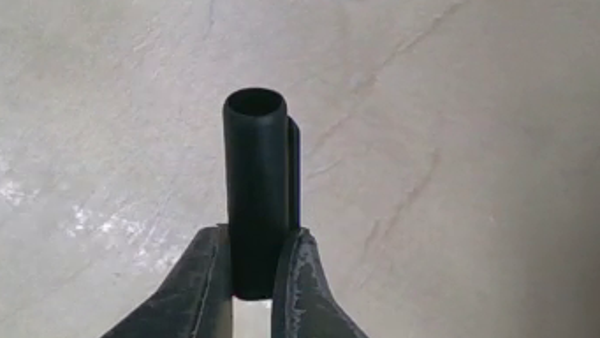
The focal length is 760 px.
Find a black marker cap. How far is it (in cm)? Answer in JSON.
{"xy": [254, 171], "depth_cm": 12.7}
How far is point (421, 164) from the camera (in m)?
0.264
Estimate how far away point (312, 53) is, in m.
0.240
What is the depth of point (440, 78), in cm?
25.7
